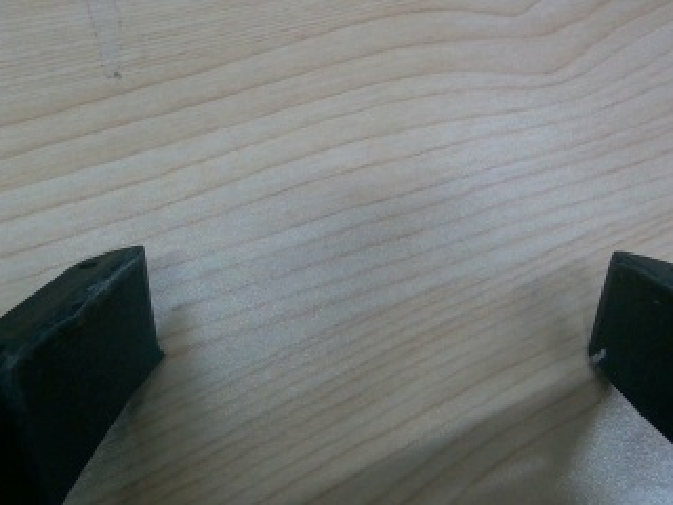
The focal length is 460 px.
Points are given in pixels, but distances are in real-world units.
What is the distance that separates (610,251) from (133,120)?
0.15 meters

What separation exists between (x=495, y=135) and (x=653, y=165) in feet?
0.17

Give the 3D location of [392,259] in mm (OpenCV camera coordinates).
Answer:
(16, 2, 130)

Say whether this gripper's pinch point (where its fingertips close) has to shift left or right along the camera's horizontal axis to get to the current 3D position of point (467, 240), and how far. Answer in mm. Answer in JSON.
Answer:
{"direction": "right", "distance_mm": 30}

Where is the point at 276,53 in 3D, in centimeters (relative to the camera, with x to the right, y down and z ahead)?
(-2.0, -6.6, 15.0)

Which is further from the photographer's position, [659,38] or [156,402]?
[659,38]

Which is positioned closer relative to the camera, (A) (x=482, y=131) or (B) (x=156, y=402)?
(B) (x=156, y=402)

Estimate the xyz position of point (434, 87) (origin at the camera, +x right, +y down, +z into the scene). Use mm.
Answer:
(32, -54, 150)

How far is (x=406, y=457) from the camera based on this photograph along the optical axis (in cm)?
11.6

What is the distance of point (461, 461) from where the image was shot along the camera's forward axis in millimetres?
117

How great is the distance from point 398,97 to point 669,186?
92 mm

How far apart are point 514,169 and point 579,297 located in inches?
1.70

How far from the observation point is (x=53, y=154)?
0.432 feet

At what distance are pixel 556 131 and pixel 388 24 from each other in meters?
0.07

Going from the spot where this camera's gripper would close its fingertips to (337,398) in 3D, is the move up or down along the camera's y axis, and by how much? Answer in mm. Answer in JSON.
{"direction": "down", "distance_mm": 32}

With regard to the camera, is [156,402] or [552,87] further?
[552,87]

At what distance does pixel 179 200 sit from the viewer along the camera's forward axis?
13.0 cm

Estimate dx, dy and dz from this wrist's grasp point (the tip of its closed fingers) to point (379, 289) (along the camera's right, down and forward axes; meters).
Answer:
(0.003, 0.004, 0.015)

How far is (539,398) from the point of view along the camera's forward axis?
0.12m

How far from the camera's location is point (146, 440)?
11.0 cm

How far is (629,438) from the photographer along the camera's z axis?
0.401ft

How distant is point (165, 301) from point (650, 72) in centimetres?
17.8

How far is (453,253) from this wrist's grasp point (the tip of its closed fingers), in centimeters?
3.3

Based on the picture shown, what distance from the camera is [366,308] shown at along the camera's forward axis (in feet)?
0.41

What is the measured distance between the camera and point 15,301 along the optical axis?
11.7 cm
